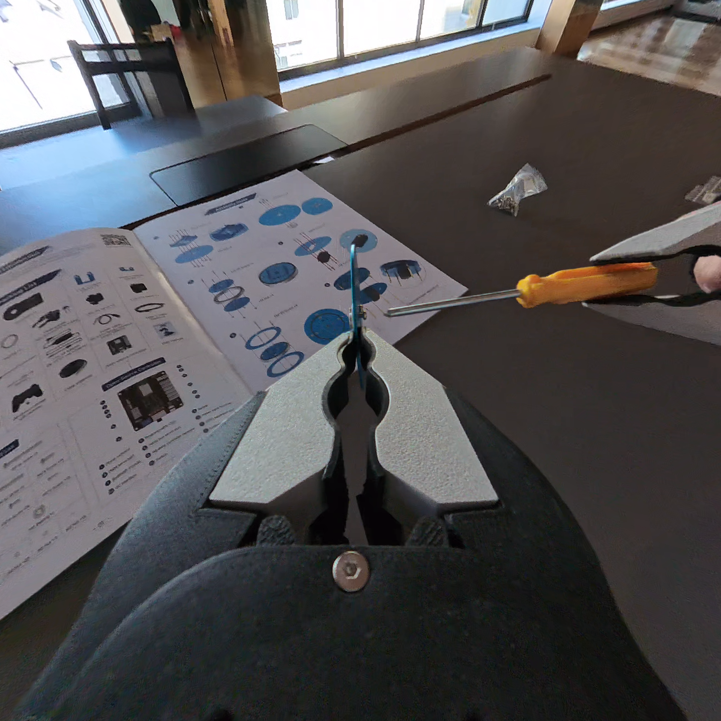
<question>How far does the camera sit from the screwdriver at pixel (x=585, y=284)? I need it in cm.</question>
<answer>15.1</answer>
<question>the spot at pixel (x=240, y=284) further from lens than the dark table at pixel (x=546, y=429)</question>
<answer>yes</answer>
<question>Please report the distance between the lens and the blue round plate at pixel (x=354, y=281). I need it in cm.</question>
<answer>13.6</answer>
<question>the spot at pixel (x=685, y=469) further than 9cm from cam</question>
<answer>yes</answer>
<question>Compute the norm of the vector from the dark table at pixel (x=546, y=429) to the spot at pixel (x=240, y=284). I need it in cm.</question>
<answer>28.0</answer>
